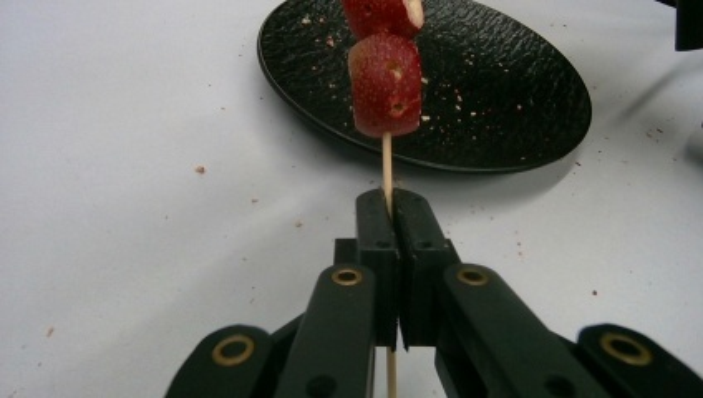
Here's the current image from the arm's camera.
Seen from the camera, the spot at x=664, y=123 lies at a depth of 25.5 cm.
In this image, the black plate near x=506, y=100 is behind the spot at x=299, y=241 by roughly 7.2 cm.
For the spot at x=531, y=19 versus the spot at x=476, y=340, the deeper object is the spot at x=531, y=19.
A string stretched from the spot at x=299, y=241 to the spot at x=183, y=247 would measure 4.7 cm.
